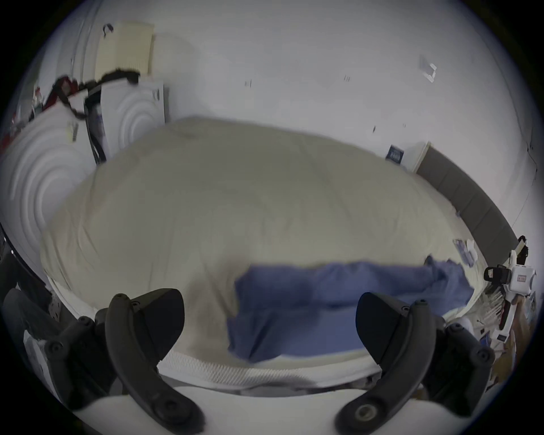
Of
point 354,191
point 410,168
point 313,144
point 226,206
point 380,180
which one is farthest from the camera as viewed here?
point 410,168

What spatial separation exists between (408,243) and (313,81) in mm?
1066

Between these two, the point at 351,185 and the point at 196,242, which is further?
the point at 351,185

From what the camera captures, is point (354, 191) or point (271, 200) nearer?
point (271, 200)

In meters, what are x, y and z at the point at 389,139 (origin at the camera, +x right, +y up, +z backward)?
(0.948, 0.640, -0.976)

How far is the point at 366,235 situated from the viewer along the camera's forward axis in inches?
13.62

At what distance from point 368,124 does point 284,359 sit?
137.1 cm

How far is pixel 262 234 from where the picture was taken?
29.4 centimetres

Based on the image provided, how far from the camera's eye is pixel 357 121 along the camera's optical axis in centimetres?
93.2

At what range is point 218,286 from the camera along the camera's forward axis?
21.2cm

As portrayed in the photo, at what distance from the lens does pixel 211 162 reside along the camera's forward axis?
447 millimetres

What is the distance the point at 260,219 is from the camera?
32.0cm

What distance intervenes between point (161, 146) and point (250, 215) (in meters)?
0.51

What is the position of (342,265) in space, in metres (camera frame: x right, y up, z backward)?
(0.129, -0.087, -0.272)

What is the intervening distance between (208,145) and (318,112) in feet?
2.70

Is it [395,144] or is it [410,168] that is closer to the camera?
[395,144]

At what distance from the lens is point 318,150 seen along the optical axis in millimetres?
705

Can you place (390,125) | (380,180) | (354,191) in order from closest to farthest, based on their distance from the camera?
(354,191) → (380,180) → (390,125)

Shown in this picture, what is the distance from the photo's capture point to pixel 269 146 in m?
0.61

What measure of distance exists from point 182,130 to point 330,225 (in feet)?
2.62

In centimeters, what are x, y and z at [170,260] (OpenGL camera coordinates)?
(-16.6, -6.9, -22.1)

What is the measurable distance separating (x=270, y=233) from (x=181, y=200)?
20.8 cm

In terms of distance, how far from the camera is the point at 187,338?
0.15 metres
